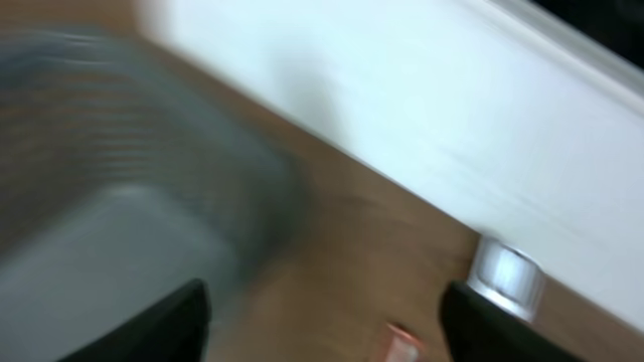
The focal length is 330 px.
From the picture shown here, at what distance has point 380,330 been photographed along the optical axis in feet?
1.78

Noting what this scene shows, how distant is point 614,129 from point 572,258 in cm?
31.6

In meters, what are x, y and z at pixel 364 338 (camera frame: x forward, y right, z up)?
(0.528, 0.065, -0.255)

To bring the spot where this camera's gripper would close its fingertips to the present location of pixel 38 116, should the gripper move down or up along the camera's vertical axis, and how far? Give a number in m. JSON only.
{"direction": "up", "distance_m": 0.099}

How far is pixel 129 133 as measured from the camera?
416mm

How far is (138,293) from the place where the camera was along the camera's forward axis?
43.6cm

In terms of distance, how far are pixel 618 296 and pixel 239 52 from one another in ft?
2.91

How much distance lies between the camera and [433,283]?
2.008ft

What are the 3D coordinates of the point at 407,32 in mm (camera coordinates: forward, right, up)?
(452, 115, 207)

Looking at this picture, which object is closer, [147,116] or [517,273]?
[147,116]

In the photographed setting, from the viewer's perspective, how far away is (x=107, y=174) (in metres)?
0.45

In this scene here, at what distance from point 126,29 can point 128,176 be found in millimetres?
388

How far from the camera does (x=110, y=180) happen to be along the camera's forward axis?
0.46 metres

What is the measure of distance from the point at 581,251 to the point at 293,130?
0.60 m

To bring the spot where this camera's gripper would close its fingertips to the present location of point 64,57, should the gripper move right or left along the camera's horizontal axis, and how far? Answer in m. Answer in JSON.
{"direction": "left", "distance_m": 0.245}

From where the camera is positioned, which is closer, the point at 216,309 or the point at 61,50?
the point at 61,50

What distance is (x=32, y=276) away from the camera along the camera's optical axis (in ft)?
1.35

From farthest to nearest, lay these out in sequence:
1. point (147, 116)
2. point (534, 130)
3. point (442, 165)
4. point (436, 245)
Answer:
point (436, 245) > point (442, 165) > point (534, 130) > point (147, 116)

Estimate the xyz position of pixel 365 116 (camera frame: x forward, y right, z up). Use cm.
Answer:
(58.9, 7.4, 11.8)

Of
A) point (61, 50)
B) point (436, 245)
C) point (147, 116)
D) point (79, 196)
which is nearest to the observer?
point (61, 50)

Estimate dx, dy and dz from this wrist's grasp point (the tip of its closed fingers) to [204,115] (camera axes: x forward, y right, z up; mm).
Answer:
(288, -140, 112)

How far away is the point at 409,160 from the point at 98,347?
602 mm

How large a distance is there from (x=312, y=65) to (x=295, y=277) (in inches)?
14.14

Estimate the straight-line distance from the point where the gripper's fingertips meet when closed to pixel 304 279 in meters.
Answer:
0.47

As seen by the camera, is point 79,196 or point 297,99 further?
point 297,99

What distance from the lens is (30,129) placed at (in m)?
0.32

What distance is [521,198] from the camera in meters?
0.57
